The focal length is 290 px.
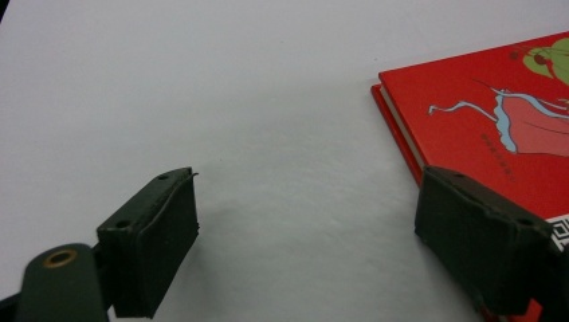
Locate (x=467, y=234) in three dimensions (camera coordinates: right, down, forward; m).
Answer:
(0.044, 0.018, 0.070)

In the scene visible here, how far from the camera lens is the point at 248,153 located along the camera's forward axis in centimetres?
12.0

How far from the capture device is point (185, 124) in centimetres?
13.0

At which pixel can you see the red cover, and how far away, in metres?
(483, 114), 0.108 metres

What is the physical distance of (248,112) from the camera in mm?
131

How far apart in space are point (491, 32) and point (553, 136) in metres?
0.072

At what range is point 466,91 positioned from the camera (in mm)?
114

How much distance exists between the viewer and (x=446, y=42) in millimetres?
144

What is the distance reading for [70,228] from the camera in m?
0.109

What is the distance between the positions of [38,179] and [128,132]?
4.0 centimetres

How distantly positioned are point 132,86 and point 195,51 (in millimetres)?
36

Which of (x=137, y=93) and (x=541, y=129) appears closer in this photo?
(x=541, y=129)

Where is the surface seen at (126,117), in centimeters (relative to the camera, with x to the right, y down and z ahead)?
(-7.3, -2.0, 13.4)

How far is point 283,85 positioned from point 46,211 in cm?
11.1

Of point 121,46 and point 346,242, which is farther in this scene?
point 121,46

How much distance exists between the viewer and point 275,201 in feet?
0.359

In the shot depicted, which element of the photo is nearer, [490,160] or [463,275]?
[463,275]

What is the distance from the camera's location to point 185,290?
3.80 inches
